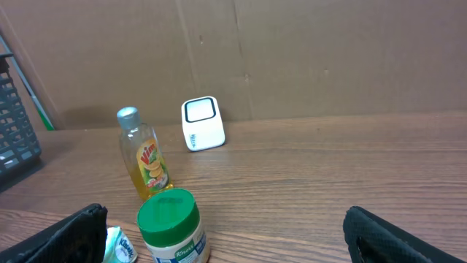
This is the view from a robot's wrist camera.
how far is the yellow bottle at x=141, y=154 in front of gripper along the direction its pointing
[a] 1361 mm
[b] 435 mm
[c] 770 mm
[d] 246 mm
[d] 246 mm
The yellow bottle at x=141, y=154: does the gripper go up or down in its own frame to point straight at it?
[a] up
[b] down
[b] down
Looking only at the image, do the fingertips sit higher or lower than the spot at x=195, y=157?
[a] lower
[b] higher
[a] lower
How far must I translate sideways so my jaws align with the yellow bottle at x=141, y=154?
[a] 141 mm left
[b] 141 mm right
[a] 141 mm left
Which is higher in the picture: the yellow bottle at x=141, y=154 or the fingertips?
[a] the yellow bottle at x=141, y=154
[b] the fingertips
[a] the yellow bottle at x=141, y=154
